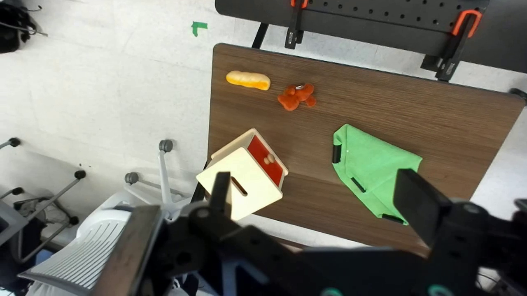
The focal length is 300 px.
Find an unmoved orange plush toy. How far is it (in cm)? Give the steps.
Location: (297, 93)
Edges: (278, 100), (311, 94)
Apparent span = √((311 - 278)² + (100 - 94)²) = 34 px
Physical span ≈ 7.3 cm
Distance = focal length × physical span / apparent span = 300 × 7.3 / 34 = 64.4 cm
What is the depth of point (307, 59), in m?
0.641
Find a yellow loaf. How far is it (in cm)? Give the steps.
Location: (248, 79)
Edges: (226, 75), (270, 83)
Apparent span = √((270 - 226)² + (83 - 75)²) = 45 px
Physical span ≈ 10.4 cm
Distance = focal length × physical span / apparent span = 300 × 10.4 / 45 = 69.3 cm
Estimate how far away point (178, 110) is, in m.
1.656
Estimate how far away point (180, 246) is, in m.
0.101
